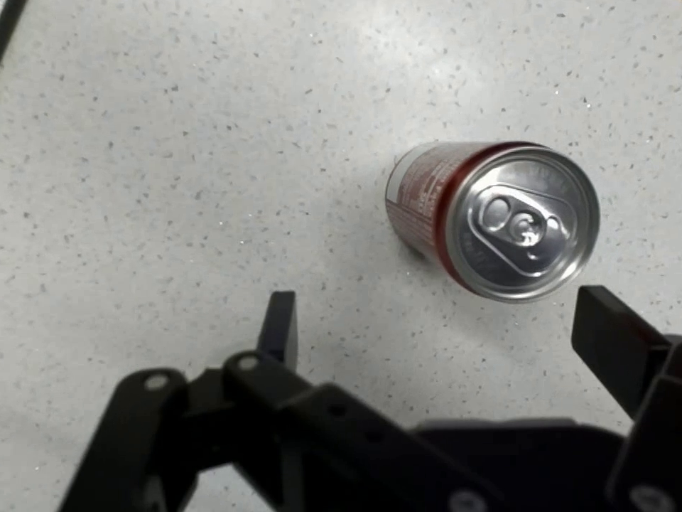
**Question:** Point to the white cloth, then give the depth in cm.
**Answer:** The camera can't see the white cloth from here.

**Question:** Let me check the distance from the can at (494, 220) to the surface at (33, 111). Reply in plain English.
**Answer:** Straight-line distance, the can at (494, 220) to the surface at (33, 111): 21.7 cm.

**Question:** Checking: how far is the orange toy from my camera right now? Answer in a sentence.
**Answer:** I'd need a view that shows the orange toy, and this one doesn't.

